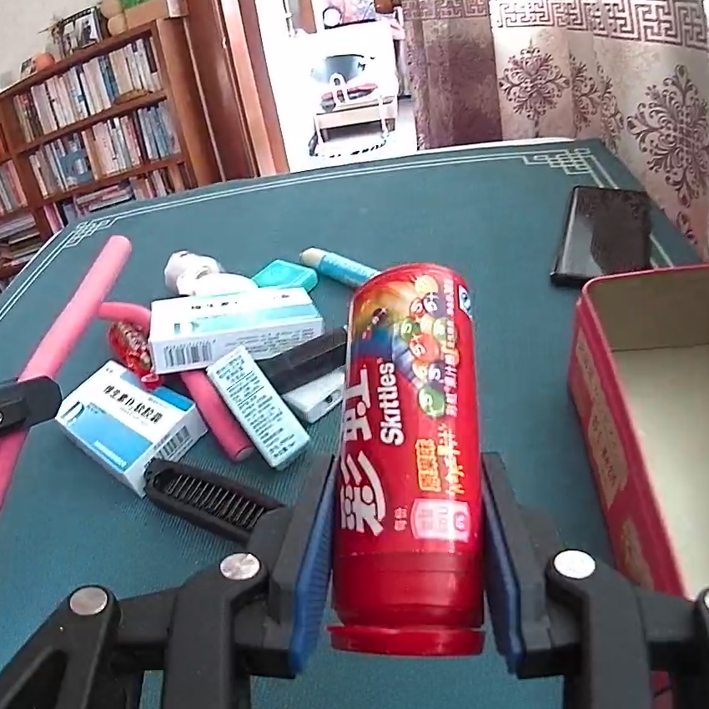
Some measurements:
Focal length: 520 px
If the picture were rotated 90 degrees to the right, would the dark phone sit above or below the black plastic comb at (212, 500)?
below
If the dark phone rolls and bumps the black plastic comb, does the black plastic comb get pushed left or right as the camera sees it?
left
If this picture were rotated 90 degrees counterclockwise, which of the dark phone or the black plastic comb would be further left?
the dark phone
